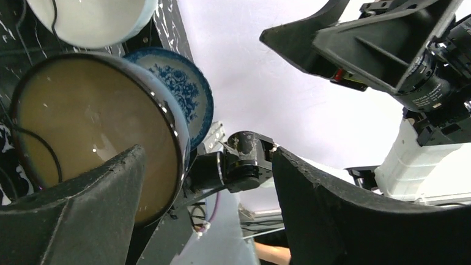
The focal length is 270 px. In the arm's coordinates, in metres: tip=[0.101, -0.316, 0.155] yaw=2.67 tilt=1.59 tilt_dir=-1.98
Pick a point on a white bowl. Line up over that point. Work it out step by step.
White bowl: at (106, 0)
Spot straight below the gripper: (15, 193)
Gap right in the picture: about -0.055 m, ignoring height (the point only appears right of the landing spot because of the viewpoint)
Gap up in the picture: about 0.147 m
Picture right, in the arm's axes = (cos(yaw), sin(yaw)) = (cos(2.67), sin(2.67)) = (-0.891, 0.454)
Picture up, in the arm's axes = (-sin(yaw), cos(yaw)) = (-0.454, -0.891)
Move = gap right * picture right + gap up * picture up = -0.055 * (-0.891, 0.454) + 0.147 * (-0.454, -0.891) = (-0.018, -0.156) m
New position = tip + move = (0.101, -0.316) + (-0.018, -0.156) = (0.083, -0.472) m
Distance to move = sqrt((-0.018)^2 + (-0.156)^2) = 0.157 m
Lined up before moving (within 0.02 m)? 0.157 >= 0.02, so no
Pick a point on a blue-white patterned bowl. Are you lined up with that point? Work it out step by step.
Blue-white patterned bowl: at (180, 74)
Spot straight below the gripper: (15, 193)
Gap right in the picture: about 0.046 m
Gap up in the picture: about 0.154 m
Picture right, in the arm's axes = (cos(yaw), sin(yaw)) = (cos(2.67), sin(2.67)) = (-0.891, 0.454)
Picture up, in the arm's axes = (-sin(yaw), cos(yaw)) = (-0.454, -0.891)
Move = gap right * picture right + gap up * picture up = 0.046 * (-0.891, 0.454) + 0.154 * (-0.454, -0.891) = (-0.111, -0.116) m
New position = tip + move = (0.101, -0.316) + (-0.111, -0.116) = (-0.010, -0.432) m
Distance to move = sqrt((-0.111)^2 + (-0.116)^2) = 0.161 m
Lined up (within 0.02 m)? 0.161 >= 0.02, so no
